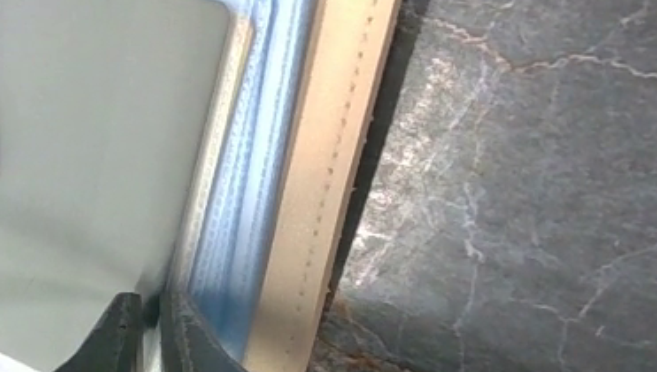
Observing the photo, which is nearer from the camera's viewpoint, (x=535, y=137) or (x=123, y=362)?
(x=123, y=362)

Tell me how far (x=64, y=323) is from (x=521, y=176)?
9.6cm

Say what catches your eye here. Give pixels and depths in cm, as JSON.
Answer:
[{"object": "card holder", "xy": [355, 130], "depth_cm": 13.7}, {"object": "grey-teal credit card", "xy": [103, 130], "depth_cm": 14.9}]

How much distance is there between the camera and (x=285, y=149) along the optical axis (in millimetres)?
140

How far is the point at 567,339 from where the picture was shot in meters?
0.13

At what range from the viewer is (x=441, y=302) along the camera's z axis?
13.6 cm

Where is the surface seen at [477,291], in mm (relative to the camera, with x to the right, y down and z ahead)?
(24, 18, 134)

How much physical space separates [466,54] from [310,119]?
2.8 cm

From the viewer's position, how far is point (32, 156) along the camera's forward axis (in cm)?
15.6

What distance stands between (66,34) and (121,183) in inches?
1.29

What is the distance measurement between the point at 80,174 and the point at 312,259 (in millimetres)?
51

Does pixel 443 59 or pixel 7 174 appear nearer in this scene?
pixel 443 59

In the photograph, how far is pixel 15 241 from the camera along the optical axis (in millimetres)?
160

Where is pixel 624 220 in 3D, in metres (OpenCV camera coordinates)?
(0.043, 0.005, 0.125)

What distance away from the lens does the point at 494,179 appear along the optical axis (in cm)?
13.3

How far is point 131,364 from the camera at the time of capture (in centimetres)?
10.2

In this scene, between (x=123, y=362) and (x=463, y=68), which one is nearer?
(x=123, y=362)

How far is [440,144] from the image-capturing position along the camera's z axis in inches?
5.38
